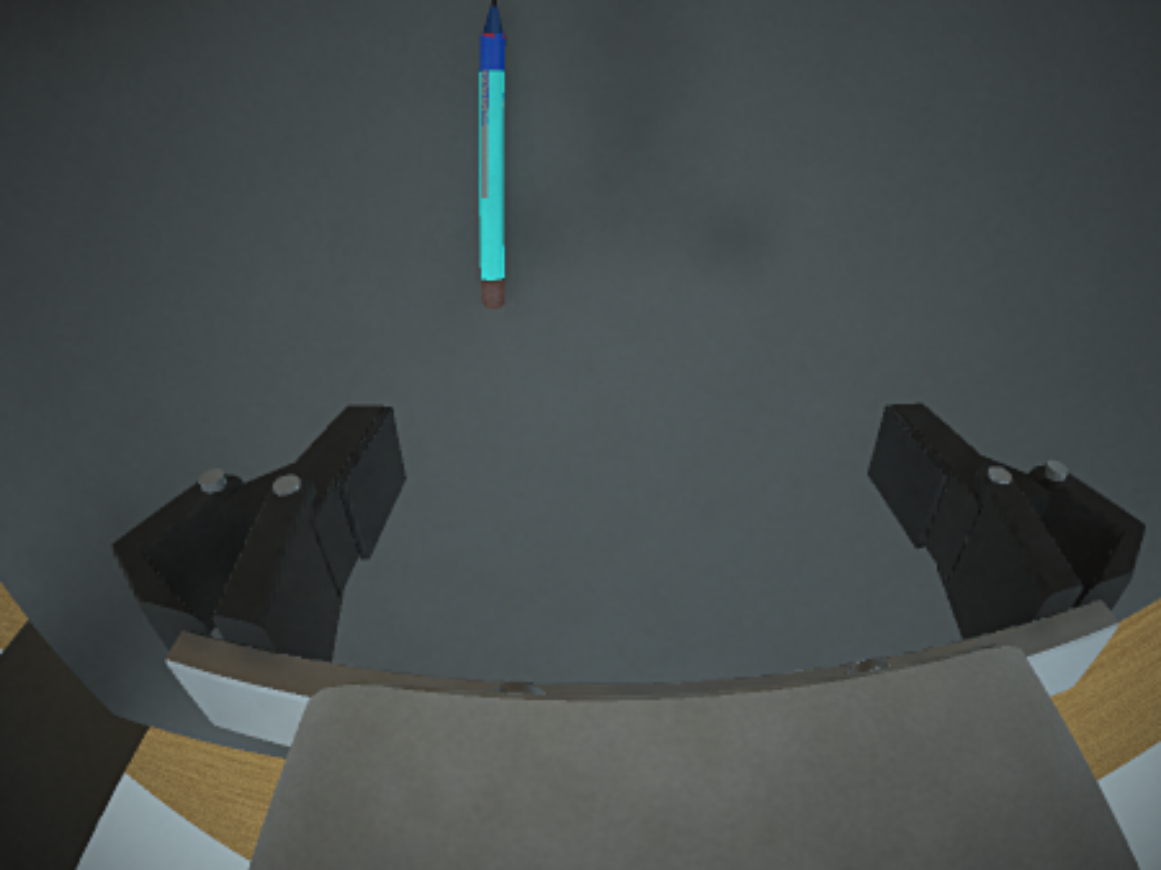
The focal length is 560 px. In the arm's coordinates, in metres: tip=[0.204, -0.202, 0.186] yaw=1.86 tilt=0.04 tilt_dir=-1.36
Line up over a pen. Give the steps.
Pen: pixel (492, 160)
Where the gripper would land: (633, 298)
Gap right in the image ≈ -0.045 m
Gap up in the image ≈ 0.048 m
Image right, in the arm's axes = (cos(yaw), sin(yaw)) = (cos(1.86), sin(1.86)) = (-0.285, 0.958)
Image up, in the arm's axes = (-sin(yaw), cos(yaw)) = (-0.958, -0.285)
Move = gap right * image right + gap up * image up = -0.045 * (-0.285, 0.958) + 0.048 * (-0.958, -0.285) = (-0.033, -0.057) m
New position = tip + move = (0.204, -0.202) + (-0.033, -0.057) = (0.171, -0.259) m
Distance to move = sqrt((-0.033)^2 + (-0.057)^2) = 0.066 m
Lined up before the move (within 0.02 m)? 0.066 >= 0.02, so no
